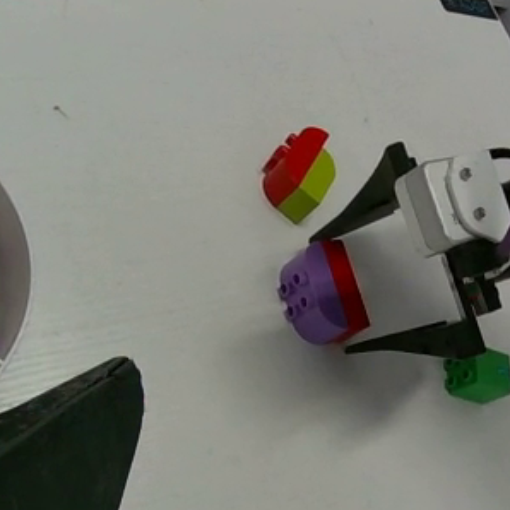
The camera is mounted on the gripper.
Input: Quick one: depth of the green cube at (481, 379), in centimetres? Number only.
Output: 49.5
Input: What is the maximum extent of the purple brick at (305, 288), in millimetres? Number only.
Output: 60
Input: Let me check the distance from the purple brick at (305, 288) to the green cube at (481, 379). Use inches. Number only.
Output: 6.0
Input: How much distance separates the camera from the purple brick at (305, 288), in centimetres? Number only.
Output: 44.0
